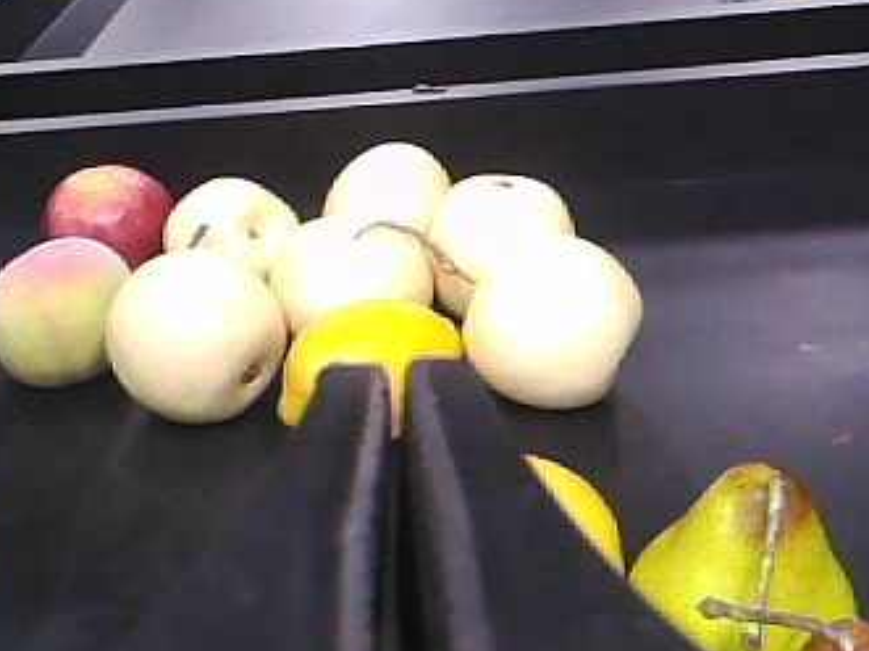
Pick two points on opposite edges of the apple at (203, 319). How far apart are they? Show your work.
True size: about 7.8 cm
Endpoints: (152, 410), (235, 264)
Size in the image = sqrt((235 - 152)^2 + (410 - 264)^2) = 168 px
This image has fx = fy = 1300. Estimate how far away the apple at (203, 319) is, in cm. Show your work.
Distance = focal length * true size / size in the image = 1300 * 7.8 / 168 = 60.4 cm
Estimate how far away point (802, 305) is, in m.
0.68
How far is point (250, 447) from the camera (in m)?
0.62
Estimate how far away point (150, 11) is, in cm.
131.3
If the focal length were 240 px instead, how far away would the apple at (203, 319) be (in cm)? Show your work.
Distance = focal length * true size / size in the image = 240 * 7.8 / 168 = 11.1 cm
